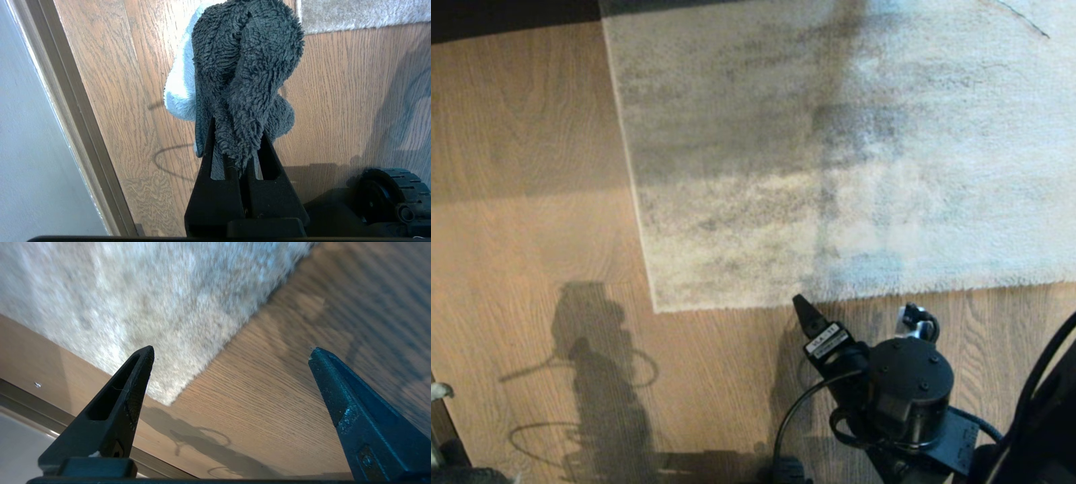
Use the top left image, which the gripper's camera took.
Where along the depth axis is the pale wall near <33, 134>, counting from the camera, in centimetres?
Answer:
Close to 37.2 centimetres.
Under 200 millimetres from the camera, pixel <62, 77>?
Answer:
no
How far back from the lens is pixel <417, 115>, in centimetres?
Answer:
That's 45.1 centimetres.
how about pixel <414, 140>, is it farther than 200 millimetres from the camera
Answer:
yes
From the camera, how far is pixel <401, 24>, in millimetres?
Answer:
383 millimetres from the camera.
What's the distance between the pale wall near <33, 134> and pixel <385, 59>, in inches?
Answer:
They're about 25.9 inches apart.
